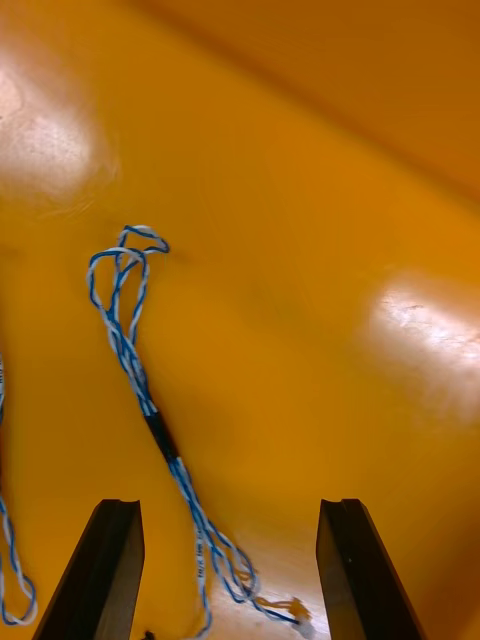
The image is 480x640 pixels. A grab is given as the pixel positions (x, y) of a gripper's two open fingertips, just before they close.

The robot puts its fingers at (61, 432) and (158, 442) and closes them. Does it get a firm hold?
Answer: No

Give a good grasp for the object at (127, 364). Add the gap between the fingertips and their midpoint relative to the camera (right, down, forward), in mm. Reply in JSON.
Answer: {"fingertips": [[59, 288], [181, 288]], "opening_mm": 39, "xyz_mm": [-36, -10, 128]}

